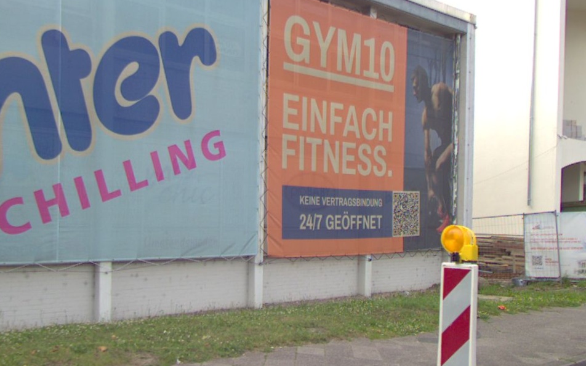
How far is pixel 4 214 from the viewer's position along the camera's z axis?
9747 millimetres

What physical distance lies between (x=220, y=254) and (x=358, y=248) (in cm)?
436

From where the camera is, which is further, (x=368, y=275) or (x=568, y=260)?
(x=568, y=260)

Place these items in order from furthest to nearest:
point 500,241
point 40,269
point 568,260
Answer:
1. point 500,241
2. point 568,260
3. point 40,269

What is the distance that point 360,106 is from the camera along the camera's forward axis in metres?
16.0

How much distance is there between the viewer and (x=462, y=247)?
1868cm

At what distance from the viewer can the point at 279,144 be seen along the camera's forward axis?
1404 cm

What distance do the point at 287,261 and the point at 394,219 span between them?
3.73 meters

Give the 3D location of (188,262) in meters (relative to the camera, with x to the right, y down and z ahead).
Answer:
(-2.19, 1.60, 12.61)

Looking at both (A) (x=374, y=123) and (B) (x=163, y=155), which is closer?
(B) (x=163, y=155)

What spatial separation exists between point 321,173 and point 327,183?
0.32 m

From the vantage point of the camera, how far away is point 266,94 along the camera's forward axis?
13886mm

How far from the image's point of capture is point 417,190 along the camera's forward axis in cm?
1751

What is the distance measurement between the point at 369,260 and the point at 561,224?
552 cm

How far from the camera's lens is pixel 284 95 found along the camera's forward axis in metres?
14.2

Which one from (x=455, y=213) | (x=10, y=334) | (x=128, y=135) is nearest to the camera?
(x=10, y=334)

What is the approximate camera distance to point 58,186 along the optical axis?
10.4m

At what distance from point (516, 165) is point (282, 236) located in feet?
42.6

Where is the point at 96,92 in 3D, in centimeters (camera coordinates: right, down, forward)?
(-359, -160, 1099)

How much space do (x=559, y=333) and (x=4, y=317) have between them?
861cm

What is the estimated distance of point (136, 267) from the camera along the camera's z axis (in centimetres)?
1178

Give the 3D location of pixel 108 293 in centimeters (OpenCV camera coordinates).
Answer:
(-345, 199, 1108)

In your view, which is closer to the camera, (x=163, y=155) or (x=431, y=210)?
(x=163, y=155)
